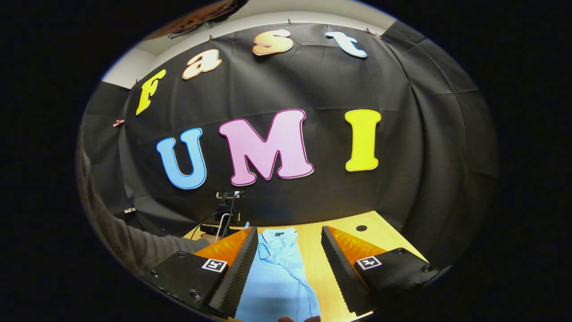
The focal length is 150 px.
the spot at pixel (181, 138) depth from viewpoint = 54 cm
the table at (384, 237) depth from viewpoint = 43 cm
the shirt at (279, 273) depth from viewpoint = 36 cm
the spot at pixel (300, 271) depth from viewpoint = 36 cm
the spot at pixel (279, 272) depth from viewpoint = 36 cm
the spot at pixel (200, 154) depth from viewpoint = 57 cm
